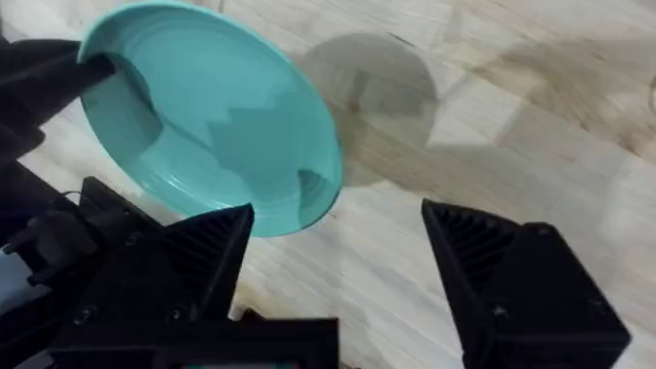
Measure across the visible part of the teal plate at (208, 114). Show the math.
Real size ≈ 16.5 cm
Opposite edges: (86, 36), (333, 200)
Size in the image = √((333 - 86)² + (200 - 36)²) = 296 px
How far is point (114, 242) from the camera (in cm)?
51.6
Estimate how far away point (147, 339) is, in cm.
11.0
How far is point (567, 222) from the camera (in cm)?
36.3
